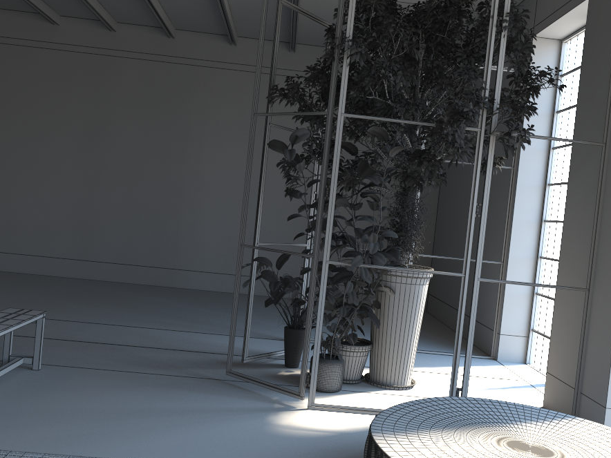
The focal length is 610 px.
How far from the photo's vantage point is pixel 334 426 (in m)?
4.34

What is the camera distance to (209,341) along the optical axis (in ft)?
21.8

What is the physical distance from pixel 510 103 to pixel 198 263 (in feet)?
21.1

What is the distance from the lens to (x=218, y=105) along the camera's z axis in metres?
10.4

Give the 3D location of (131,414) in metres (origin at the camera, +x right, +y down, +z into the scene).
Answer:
(-1.18, 1.27, 4.19)

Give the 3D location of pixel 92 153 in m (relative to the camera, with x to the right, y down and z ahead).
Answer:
(-3.57, -1.27, 10.32)

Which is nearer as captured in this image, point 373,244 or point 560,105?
point 373,244

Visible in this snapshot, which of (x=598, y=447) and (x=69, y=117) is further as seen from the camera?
(x=69, y=117)

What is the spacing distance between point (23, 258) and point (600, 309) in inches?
355

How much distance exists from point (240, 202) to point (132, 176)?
6.07ft

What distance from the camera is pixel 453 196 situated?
379 inches

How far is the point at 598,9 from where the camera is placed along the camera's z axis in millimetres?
5070

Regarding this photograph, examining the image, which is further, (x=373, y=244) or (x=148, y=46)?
(x=148, y=46)

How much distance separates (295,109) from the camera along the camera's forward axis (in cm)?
1042

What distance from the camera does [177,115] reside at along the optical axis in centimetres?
1035

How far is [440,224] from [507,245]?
3.14m

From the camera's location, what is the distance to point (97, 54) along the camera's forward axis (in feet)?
33.7

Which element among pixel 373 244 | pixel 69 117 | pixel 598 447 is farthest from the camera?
pixel 69 117

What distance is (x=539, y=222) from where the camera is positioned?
23.2 feet

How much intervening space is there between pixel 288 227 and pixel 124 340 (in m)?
4.62

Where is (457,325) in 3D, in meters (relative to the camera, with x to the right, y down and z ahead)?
(1.17, 0.74, 4.70)

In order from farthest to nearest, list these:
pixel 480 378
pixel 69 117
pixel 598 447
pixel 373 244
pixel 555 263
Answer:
pixel 69 117
pixel 555 263
pixel 480 378
pixel 373 244
pixel 598 447

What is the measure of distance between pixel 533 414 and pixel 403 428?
1.00m
